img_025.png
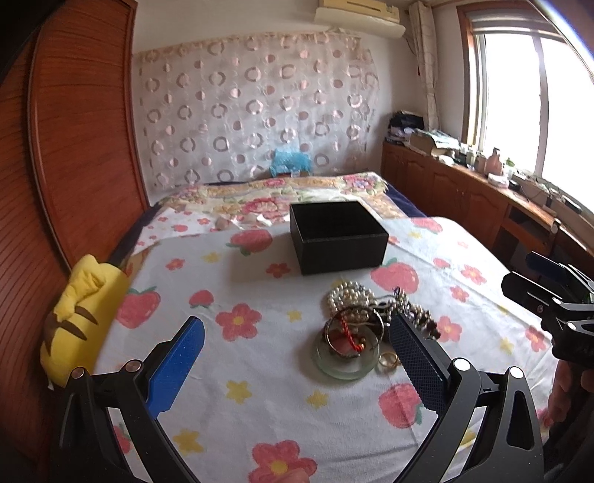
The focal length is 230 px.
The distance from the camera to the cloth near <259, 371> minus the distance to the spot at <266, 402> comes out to 3 centimeters.
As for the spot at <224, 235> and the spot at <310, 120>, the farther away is the spot at <310, 120>.
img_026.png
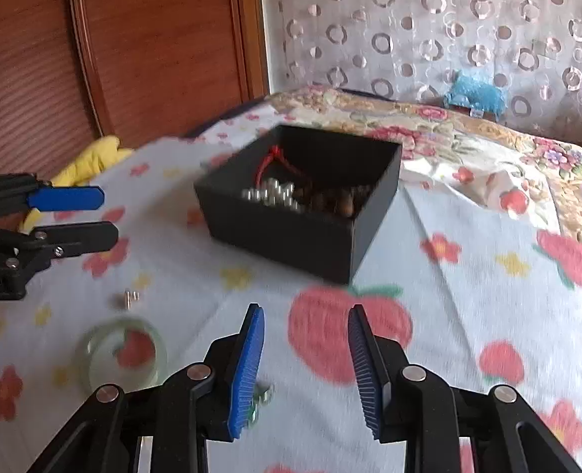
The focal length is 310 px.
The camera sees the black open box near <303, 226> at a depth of 19 centimeters.
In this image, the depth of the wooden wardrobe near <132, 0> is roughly 66 centimeters.
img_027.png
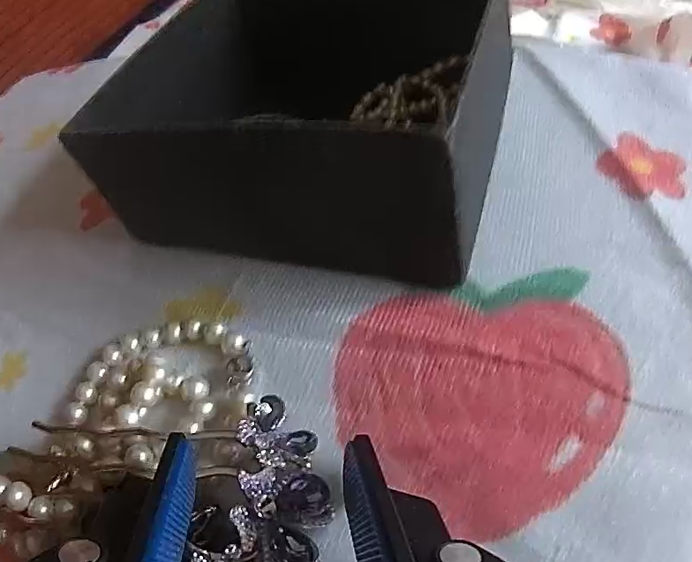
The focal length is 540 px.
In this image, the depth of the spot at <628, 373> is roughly 13 centimeters.
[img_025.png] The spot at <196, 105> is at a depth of 159 centimeters.
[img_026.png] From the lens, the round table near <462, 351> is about 16 centimeters away.
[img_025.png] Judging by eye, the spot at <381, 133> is 201 centimeters from the camera.
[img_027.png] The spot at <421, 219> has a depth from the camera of 14 centimeters.
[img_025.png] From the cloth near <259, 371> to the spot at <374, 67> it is 250 centimeters.
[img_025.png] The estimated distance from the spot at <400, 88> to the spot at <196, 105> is 201 centimeters.
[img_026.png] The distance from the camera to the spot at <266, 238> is 22 centimeters.
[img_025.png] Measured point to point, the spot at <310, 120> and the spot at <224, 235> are 191 centimeters apart.
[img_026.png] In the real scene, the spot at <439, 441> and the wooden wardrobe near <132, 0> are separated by 114 centimeters, point to point.
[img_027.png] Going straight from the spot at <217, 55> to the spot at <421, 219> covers 14 centimeters.
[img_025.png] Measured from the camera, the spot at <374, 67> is 159 centimeters away.
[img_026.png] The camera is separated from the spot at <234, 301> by 21 centimeters.
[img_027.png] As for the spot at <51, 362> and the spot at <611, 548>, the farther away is the spot at <51, 362>.
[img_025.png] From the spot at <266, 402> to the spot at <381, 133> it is 246 centimeters.
